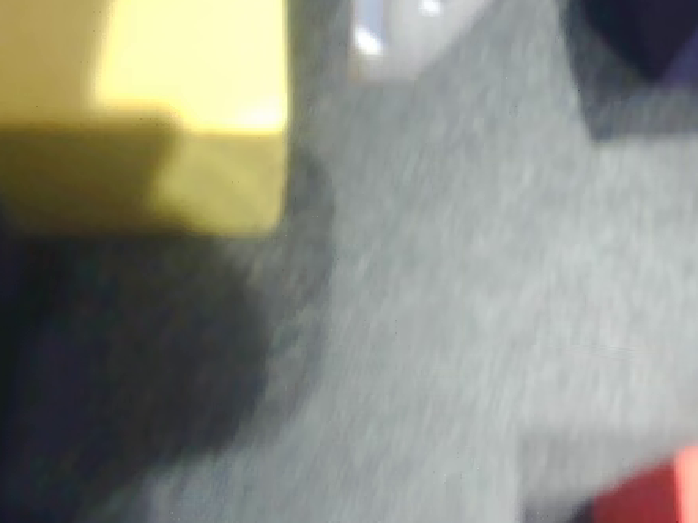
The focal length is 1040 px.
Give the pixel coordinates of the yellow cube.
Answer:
(128, 48)

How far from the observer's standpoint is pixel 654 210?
0.097m

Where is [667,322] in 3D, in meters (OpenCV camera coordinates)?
(0.030, 0.006, 0.095)

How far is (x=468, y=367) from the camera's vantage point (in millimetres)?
92

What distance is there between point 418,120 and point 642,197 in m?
0.023

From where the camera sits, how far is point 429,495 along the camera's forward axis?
0.089 m

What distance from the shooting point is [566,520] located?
0.089 metres

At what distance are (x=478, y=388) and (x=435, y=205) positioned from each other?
17 millimetres

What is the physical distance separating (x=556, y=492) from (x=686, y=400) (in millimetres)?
15

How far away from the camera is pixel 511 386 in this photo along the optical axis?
9.2 cm

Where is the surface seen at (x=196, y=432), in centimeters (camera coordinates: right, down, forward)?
(-1.3, 1.4, 8.8)

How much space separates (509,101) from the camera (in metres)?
0.097

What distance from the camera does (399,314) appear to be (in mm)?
92

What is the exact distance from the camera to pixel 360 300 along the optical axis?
91 mm

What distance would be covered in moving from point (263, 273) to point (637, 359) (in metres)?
0.035
